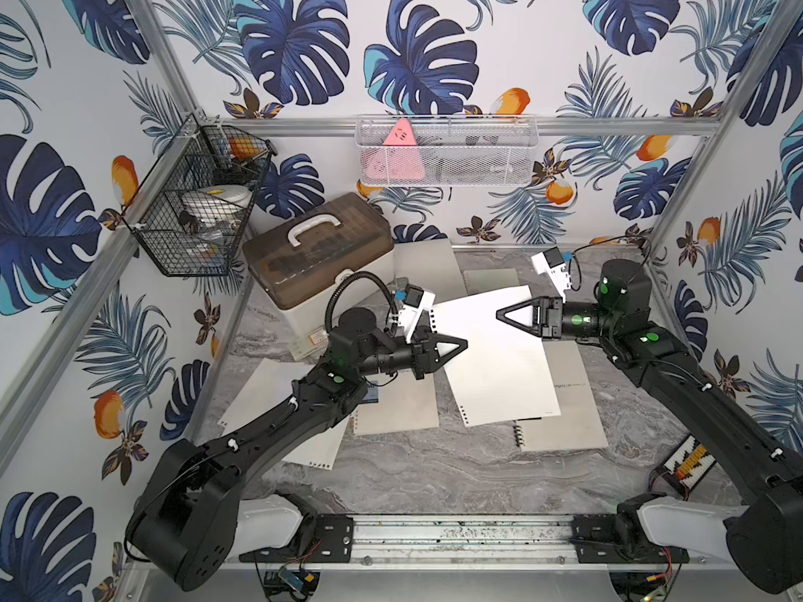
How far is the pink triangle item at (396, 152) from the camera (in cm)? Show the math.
True size: about 12.3 cm
Edge pixels: (396, 123), (396, 181)
Size in the image = 181 - 123 = 58 px
Focal length: about 410 px
Depth = focal length * true size / size in the image = 410 * 12.3 / 58 = 86.9 cm
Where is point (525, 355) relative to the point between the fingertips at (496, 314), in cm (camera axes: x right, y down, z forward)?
4.7, 6.8, -0.6
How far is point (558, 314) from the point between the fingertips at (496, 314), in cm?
10.7
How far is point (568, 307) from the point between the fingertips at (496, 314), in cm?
11.6
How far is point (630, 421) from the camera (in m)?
0.905
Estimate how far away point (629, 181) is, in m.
1.086
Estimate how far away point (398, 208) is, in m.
1.180
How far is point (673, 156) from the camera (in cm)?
103.3
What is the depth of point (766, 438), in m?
0.451
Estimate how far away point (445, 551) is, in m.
0.751
